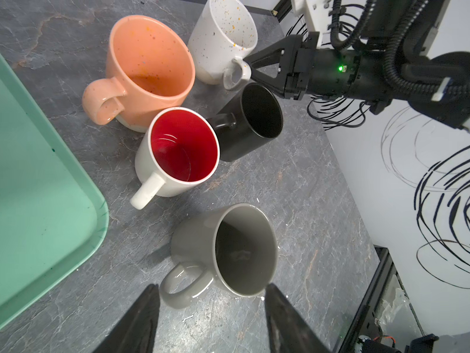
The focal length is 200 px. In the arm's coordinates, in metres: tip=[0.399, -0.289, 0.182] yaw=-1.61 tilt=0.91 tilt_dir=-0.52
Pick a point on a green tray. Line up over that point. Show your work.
Green tray: pixel (9, 153)
Going straight down, the gripper lands at: (135, 266)
Gap right in the image ~ -0.133 m
Gap up in the image ~ 0.104 m
Image right, in the arm's axes = (cos(yaw), sin(yaw)) = (cos(-1.61), sin(-1.61)) = (-0.039, -0.999)
Image up, in the arm's axes = (-sin(yaw), cos(yaw)) = (0.999, -0.039)
Move = gap right * image right + gap up * image up = -0.133 * (-0.039, -0.999) + 0.104 * (0.999, -0.039) = (0.109, 0.129) m
Goal = tip + move = (0.399, -0.289) + (0.109, 0.129) = (0.508, -0.160) m
Distance to move = sqrt(0.109**2 + 0.129**2) = 0.169 m
Lined up to begin with (within 0.02 m)? 0.169 >= 0.02, so no
